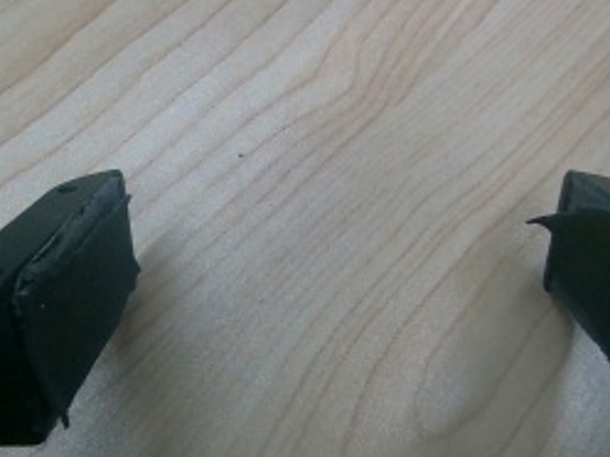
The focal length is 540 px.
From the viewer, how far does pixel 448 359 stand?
9.7cm

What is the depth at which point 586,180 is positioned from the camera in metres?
0.08

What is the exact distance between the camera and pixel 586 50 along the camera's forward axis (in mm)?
125

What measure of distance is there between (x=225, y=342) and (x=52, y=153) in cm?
5.6

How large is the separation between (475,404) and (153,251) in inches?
2.58

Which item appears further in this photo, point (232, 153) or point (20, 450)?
point (232, 153)

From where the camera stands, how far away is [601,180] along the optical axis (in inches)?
3.23

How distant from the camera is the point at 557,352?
9.8 cm

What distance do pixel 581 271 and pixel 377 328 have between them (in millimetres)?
36

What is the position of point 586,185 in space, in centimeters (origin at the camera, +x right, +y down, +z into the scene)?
(4.3, -0.7, 8.1)

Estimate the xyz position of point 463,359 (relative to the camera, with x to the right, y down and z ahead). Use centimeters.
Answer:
(2.9, 2.4, 9.7)

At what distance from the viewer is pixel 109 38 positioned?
0.12 m

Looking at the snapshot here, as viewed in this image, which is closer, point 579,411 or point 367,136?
point 579,411

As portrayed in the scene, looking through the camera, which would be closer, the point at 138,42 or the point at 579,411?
the point at 579,411

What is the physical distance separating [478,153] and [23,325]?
0.09 metres

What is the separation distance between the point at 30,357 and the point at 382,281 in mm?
62

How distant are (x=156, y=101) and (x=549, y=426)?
101mm

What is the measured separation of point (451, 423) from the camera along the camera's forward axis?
0.09m

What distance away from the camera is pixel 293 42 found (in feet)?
0.41

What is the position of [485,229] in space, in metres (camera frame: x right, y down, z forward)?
(0.036, 0.000, 0.107)

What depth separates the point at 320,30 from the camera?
12.6 cm
